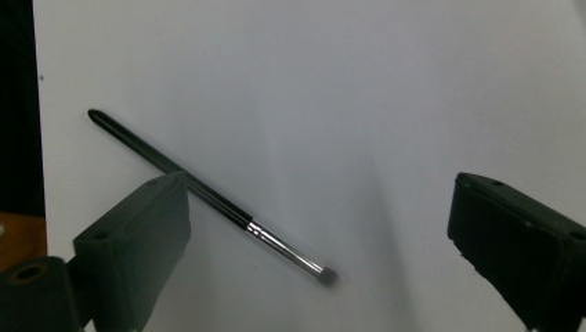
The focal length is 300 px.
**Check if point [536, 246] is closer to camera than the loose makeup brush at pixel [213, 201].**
Yes.

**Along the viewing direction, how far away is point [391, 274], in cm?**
I'd say 14.4 centimetres.

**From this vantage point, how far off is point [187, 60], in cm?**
I'd say 16.1 centimetres.

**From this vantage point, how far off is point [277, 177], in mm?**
Maybe 152 millimetres.

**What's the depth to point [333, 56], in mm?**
Looks like 157 millimetres.

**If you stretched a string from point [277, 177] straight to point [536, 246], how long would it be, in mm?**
About 107 millimetres.

